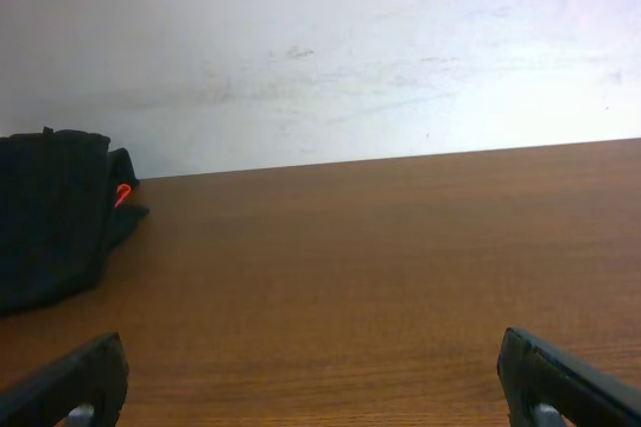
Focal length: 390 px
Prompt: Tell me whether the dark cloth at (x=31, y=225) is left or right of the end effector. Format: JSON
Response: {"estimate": "left"}

